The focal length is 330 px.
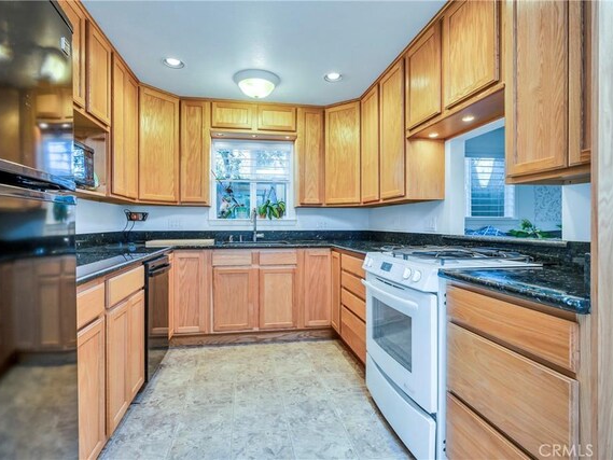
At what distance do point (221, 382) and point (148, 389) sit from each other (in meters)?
0.49

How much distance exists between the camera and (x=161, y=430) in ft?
5.90

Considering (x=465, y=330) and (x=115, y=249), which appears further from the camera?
(x=115, y=249)

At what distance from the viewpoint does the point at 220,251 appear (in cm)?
308

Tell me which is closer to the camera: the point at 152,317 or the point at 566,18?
the point at 566,18

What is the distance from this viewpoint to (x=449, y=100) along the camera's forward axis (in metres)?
1.99

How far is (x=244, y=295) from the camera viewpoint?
3.13 metres

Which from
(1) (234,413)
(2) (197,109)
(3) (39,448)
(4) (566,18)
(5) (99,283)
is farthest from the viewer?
(2) (197,109)

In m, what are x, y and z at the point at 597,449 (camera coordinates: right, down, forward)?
(0.76, 0.58, 0.88)

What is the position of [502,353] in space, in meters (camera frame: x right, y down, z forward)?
(0.68, 0.43, 1.16)

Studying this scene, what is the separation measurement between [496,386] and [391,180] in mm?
1882

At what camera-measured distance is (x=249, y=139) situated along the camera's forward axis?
3.69 m

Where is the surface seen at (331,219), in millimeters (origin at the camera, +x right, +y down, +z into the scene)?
(294, -129, 3955)

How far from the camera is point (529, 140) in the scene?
4.34 ft

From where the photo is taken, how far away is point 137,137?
299 centimetres

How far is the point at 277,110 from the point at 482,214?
3.32 metres

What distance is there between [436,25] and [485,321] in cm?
184

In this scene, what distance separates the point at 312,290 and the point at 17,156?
2.69 metres

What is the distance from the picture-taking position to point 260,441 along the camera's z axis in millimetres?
1729

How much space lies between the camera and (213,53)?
2463 mm

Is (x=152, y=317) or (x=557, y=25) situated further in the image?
(x=152, y=317)

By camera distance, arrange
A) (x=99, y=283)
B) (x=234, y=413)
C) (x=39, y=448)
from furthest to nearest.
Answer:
(x=234, y=413), (x=99, y=283), (x=39, y=448)

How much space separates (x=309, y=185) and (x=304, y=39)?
5.22ft
